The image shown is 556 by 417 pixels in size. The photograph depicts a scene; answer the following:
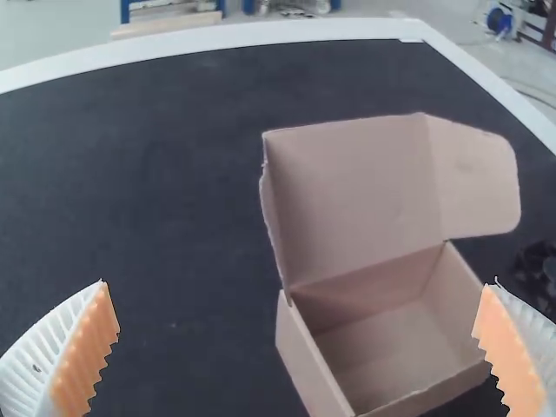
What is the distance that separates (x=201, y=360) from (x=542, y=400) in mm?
382

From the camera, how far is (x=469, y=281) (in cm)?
41.7

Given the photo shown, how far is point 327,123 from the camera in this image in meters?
0.386

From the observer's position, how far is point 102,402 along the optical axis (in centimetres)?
37.3

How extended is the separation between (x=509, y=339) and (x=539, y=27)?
152.09 inches

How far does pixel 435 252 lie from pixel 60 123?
0.597m

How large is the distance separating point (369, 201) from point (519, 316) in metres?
0.303

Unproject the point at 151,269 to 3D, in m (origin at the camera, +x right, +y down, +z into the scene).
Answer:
(-0.160, 0.057, 0.494)

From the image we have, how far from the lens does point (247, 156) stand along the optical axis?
0.653m

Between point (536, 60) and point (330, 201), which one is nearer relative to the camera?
point (330, 201)

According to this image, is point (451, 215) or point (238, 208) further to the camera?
point (238, 208)

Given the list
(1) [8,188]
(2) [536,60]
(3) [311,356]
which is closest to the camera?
(3) [311,356]

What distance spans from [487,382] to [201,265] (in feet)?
1.086

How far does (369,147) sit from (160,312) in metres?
0.258

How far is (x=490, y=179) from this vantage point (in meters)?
0.397

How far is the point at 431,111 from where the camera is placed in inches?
31.82

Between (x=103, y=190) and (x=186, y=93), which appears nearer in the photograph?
(x=103, y=190)

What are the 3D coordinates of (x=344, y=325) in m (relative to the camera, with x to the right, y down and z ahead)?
(0.045, 0.108, 0.467)

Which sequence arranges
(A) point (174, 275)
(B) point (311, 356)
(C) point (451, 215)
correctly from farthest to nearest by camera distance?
(A) point (174, 275) → (C) point (451, 215) → (B) point (311, 356)

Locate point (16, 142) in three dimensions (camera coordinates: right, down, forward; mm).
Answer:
(-456, -121, 631)

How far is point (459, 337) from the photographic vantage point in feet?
1.460

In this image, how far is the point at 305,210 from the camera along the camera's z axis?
38.4 cm

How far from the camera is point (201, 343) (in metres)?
0.437
